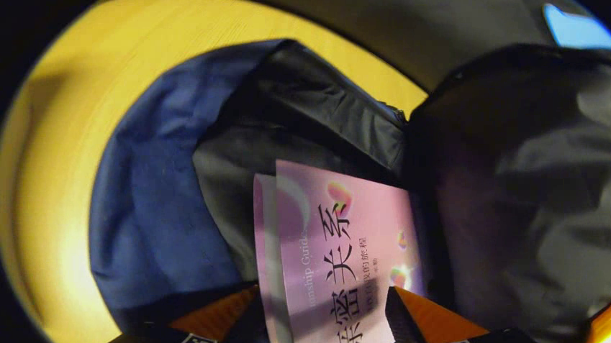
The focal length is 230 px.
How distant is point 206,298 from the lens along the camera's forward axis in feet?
0.354

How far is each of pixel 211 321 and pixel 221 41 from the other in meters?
0.273

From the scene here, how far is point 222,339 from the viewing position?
0.198 feet

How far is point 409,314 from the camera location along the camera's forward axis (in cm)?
8.1

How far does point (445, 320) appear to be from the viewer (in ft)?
0.222

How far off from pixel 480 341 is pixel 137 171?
0.621ft

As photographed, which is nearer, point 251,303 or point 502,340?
point 502,340

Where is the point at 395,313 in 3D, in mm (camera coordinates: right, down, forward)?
(48, 89, 98)

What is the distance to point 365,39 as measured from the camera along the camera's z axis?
0.306 metres

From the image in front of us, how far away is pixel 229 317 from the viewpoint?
0.265ft

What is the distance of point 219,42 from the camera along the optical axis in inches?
7.91

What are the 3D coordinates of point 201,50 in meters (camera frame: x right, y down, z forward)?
(-0.107, -0.140, 0.184)

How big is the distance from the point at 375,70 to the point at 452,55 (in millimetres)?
145

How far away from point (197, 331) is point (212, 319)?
0.54 inches

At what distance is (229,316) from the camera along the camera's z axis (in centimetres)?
8.1
